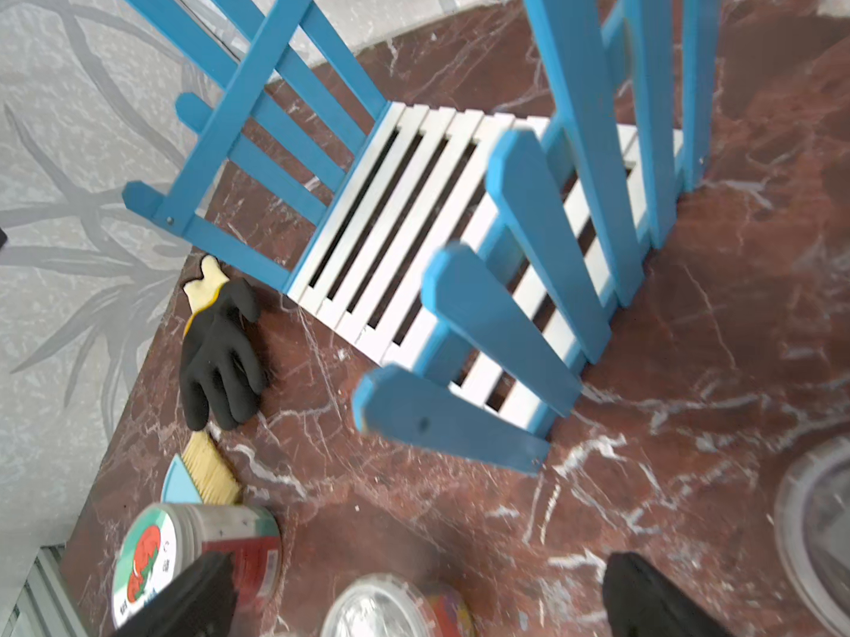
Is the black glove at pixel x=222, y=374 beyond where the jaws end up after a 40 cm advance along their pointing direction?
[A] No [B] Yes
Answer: A
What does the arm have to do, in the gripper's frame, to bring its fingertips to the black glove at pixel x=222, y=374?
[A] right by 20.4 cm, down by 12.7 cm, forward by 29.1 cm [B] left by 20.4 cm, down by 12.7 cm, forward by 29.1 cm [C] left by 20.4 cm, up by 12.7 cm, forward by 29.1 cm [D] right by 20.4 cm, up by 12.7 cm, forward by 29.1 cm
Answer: B
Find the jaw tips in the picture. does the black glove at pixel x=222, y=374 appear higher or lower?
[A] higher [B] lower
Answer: A
